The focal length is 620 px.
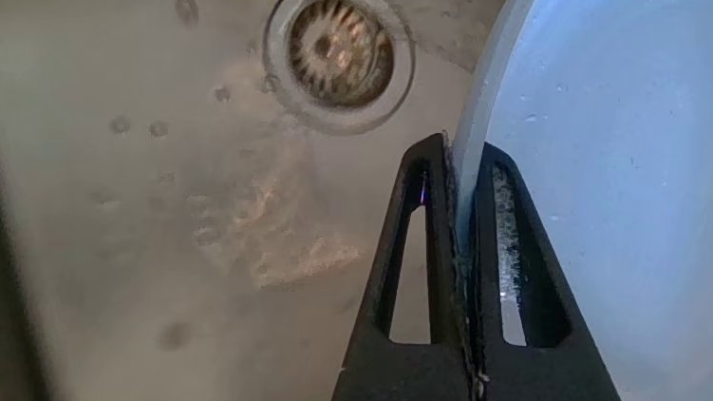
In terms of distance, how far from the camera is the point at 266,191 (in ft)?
1.385

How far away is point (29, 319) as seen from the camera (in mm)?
369

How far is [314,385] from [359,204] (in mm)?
129

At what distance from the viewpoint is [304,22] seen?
430 mm

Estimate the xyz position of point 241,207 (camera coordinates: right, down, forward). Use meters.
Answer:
(-0.074, 0.004, 0.415)

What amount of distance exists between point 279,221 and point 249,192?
0.095 ft

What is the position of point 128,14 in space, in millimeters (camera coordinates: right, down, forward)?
(-140, -115, 387)

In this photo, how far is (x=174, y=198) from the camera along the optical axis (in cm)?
39.9

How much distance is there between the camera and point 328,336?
438 mm

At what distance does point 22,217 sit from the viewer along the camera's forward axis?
14.47 inches

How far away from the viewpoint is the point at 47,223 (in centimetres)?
37.3

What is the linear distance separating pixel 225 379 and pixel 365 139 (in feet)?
0.621

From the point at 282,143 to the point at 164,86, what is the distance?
0.274 ft

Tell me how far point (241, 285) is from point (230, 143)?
0.309 feet

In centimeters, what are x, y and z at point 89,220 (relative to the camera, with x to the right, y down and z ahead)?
(-15.9, 1.2, 38.1)

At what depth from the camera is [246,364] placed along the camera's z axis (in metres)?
0.418

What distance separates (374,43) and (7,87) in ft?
0.776

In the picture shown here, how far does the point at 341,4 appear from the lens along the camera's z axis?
440 mm
